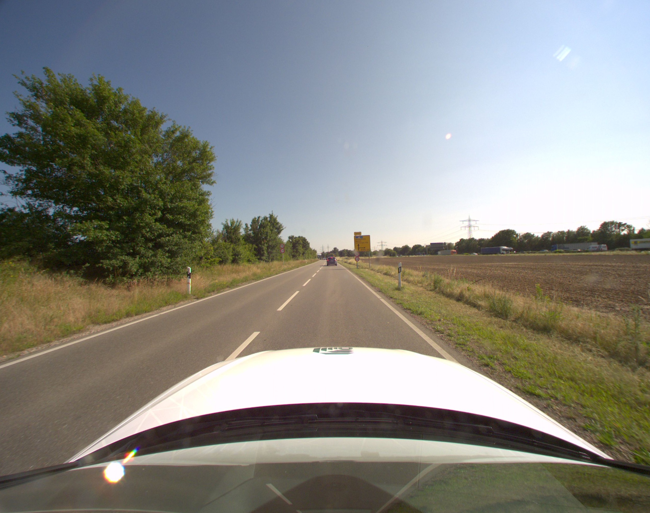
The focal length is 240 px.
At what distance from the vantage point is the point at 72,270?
10247mm

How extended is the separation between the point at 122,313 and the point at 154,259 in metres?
4.21

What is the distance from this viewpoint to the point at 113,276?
1099 centimetres

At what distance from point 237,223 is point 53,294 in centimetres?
1953

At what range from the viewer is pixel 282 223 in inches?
1443

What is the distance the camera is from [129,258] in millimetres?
9650

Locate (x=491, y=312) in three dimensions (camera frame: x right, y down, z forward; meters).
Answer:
(4.22, 1.48, 6.34)

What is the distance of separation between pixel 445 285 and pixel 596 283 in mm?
8970

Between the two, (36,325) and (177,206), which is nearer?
(36,325)

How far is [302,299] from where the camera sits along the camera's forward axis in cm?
863

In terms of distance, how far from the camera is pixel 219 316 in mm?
6360

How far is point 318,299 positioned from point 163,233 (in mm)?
8087

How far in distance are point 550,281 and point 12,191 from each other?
84.1ft

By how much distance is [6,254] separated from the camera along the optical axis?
8076 millimetres

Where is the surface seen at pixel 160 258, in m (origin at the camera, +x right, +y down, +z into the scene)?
(-7.52, 0.17, 10.83)

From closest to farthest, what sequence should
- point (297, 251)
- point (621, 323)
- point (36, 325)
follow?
point (621, 323) → point (36, 325) → point (297, 251)

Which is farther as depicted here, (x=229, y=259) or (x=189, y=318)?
(x=229, y=259)

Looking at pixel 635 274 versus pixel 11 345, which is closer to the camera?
pixel 11 345

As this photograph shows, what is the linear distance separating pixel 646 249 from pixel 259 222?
322ft

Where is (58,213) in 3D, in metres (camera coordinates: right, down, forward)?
(-10.39, -1.58, 9.31)

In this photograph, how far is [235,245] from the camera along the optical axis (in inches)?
989

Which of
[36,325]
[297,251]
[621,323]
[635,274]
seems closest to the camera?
[621,323]

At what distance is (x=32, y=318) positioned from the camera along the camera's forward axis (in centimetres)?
550
